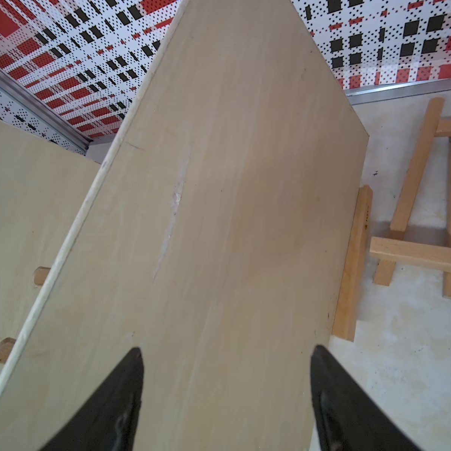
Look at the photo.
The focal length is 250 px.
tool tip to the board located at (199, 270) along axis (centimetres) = 8.8
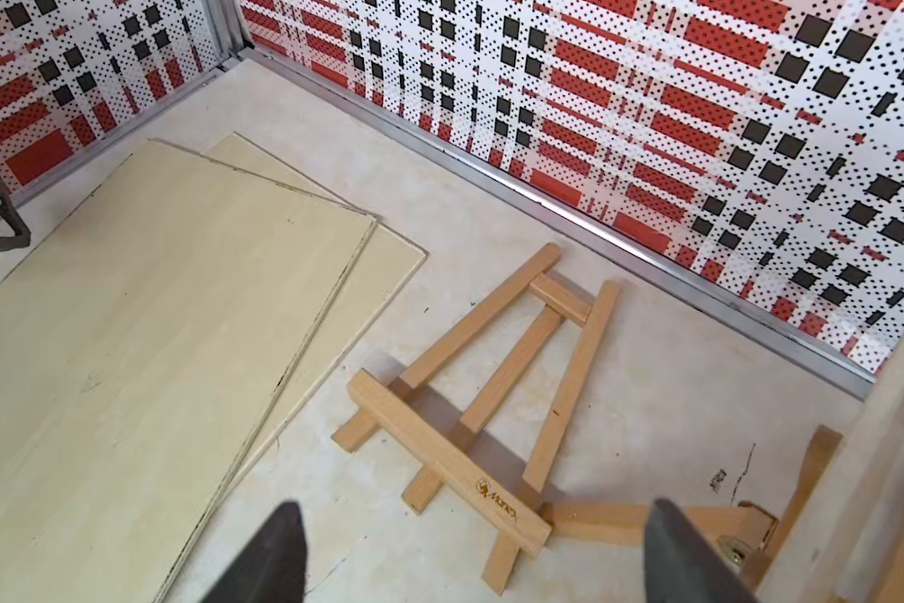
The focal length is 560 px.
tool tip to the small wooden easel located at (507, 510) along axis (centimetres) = 21.9
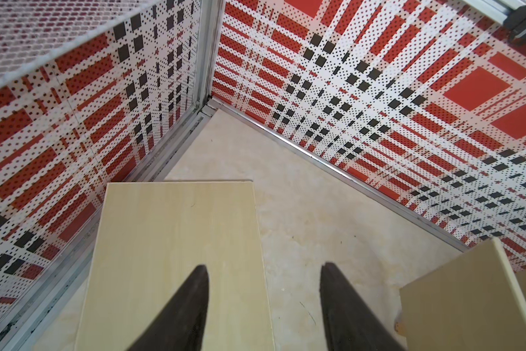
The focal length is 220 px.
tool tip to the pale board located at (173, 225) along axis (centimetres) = 26.7
